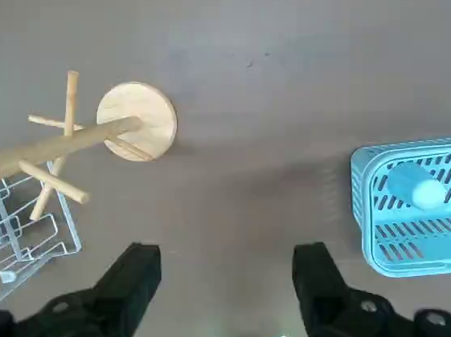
**Question:** 12 cm of clearance, enough for the blue IKEA cup?
1) No 2) Yes
**Answer:** 2

**Question:** What's the distance between the blue IKEA cup at pixel (417, 188) and the blue basket at pixel (366, 217)?
1) 11.9 cm 2) 5.5 cm 3) 26.0 cm 4) 2.5 cm
**Answer:** 1

**Question:** Okay, and how long is the blue IKEA cup?
1) 10.7 cm 2) 7.0 cm
**Answer:** 1

**Question:** camera to the blue basket distance pls
1) 46.8 cm 2) 29.4 cm 3) 18.5 cm 4) 11.7 cm
**Answer:** 1

**Question:** Please tell me the depth of the blue IKEA cup as seen from the camera.
1) 31.2 cm 2) 51.5 cm
**Answer:** 2

